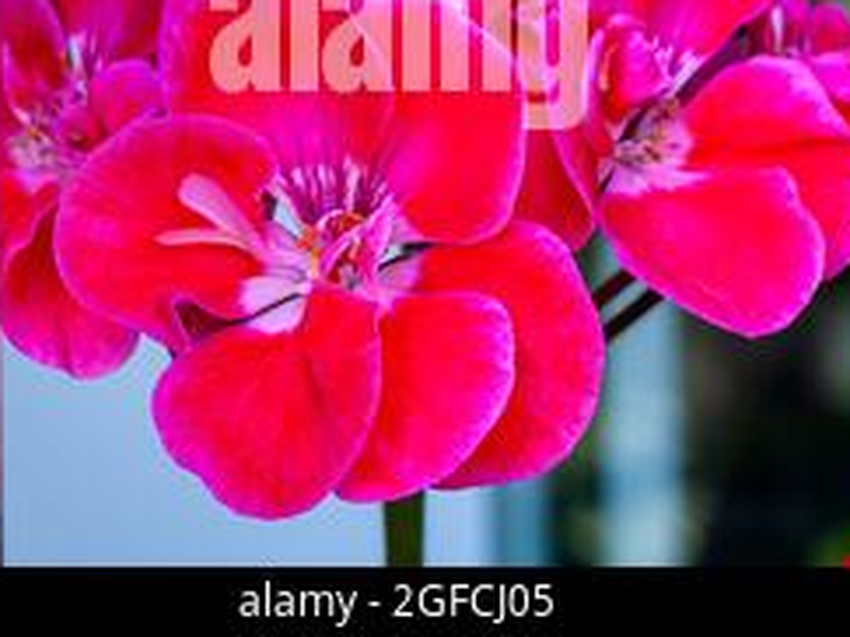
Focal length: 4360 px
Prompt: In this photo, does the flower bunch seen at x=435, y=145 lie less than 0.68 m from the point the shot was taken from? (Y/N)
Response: Y.

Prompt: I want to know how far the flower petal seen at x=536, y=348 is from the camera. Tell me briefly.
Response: From the viewpoint of this photo, the flower petal seen at x=536, y=348 is 0.42 m away.

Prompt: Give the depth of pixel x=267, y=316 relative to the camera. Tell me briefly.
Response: The camera sees pixel x=267, y=316 at a depth of 0.43 m.

